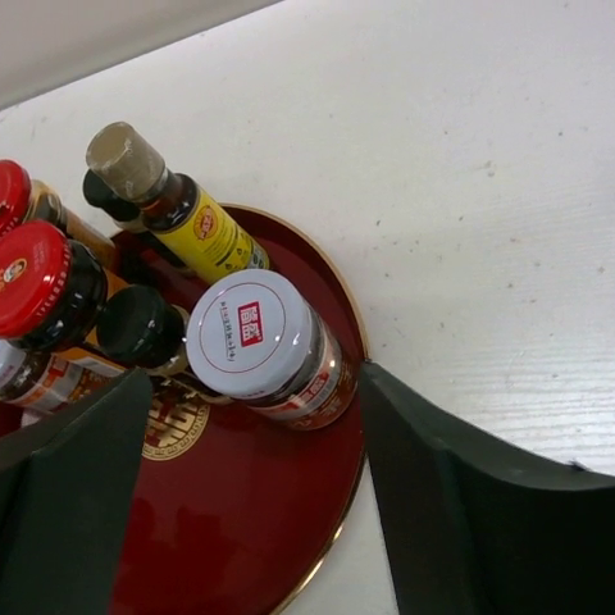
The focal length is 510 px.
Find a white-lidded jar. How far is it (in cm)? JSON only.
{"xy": [258, 345], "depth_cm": 22.6}
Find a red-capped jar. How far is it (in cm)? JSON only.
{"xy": [41, 288], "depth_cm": 24.4}
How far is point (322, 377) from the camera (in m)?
0.246
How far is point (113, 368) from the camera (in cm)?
30.6
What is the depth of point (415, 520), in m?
0.090
